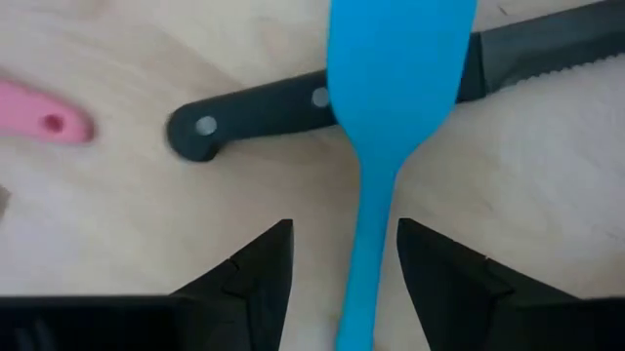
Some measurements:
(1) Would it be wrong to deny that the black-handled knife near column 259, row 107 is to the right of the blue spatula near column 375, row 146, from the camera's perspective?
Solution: no
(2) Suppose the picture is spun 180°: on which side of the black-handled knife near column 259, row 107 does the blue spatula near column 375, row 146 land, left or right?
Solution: left
